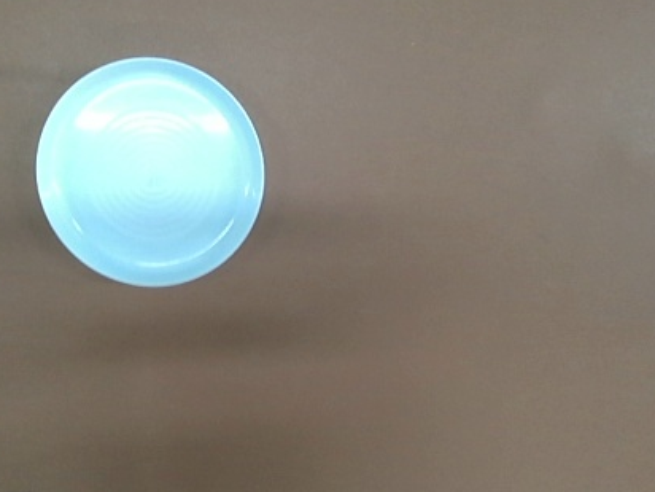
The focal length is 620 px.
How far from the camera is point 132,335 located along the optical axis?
0.536m

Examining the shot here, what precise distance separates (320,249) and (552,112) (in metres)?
0.249

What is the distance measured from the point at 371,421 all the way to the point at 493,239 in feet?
0.694

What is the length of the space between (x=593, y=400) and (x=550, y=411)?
4.9cm

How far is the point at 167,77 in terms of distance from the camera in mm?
500

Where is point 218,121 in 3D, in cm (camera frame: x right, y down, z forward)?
(-9.2, -10.3, 51.7)

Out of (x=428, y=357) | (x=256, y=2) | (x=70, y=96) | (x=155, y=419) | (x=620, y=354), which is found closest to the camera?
(x=70, y=96)

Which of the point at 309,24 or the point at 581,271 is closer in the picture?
the point at 309,24

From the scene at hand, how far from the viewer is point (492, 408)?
63.7cm

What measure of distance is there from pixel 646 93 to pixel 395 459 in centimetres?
42.5

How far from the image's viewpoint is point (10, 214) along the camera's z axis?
495 millimetres

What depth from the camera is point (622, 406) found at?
67.5cm

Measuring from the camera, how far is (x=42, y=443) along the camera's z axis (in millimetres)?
530

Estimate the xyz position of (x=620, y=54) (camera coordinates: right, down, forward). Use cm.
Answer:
(26.7, -17.4, 60.6)

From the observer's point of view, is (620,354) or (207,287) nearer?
(207,287)

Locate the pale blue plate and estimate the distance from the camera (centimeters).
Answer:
(151, 171), 51.3 centimeters

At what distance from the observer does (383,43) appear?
1.804 ft

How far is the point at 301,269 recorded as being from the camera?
565 millimetres
